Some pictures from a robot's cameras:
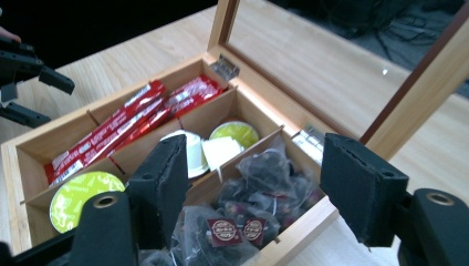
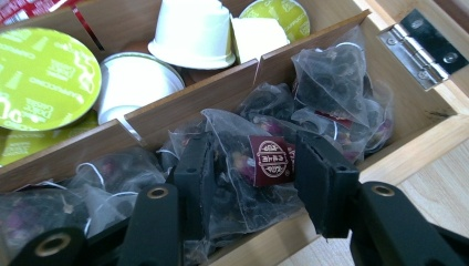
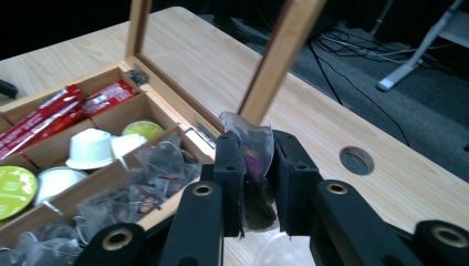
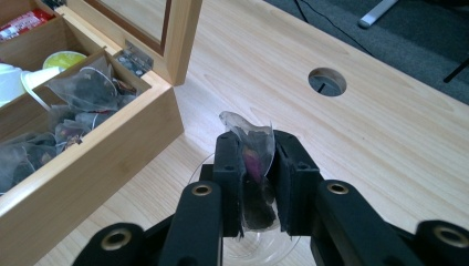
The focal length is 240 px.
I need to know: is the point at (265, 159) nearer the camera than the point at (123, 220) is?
yes
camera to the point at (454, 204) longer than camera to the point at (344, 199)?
yes
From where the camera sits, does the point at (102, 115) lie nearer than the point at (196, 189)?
no
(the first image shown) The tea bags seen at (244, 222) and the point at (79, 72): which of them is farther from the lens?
point at (79, 72)
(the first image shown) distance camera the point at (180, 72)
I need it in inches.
11.1
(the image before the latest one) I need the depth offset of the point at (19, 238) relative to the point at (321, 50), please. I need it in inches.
-60.2
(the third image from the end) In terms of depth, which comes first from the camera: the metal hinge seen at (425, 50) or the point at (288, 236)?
point at (288, 236)
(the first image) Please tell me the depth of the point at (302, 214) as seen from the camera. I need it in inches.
7.5
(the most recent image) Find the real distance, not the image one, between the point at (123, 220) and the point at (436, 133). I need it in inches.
13.8
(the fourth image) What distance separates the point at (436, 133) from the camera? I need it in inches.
11.0
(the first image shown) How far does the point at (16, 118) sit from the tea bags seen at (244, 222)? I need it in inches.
11.0
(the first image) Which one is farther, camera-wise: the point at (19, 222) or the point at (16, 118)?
point at (16, 118)
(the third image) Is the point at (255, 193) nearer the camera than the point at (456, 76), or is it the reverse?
point at (255, 193)
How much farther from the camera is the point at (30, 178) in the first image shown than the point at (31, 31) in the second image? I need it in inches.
3.9
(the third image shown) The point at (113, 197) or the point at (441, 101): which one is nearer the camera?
point at (113, 197)
